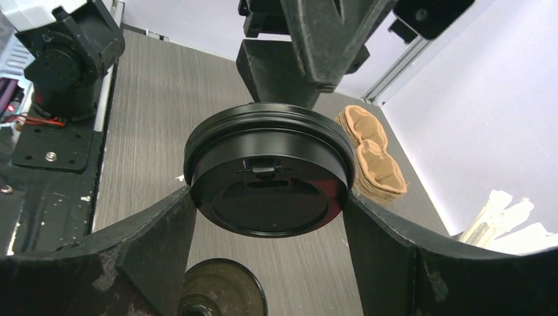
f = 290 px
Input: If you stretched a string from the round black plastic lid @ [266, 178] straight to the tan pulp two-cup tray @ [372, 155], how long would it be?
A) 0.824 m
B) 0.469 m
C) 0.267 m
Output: B)
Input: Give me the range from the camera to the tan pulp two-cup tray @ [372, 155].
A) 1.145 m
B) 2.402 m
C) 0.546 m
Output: C)
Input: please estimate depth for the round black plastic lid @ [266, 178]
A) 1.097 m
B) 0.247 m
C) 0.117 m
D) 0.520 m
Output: C)
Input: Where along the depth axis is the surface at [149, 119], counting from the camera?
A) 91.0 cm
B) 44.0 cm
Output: B)
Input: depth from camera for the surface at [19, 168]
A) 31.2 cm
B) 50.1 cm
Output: A)
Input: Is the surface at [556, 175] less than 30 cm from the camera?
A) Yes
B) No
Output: B)
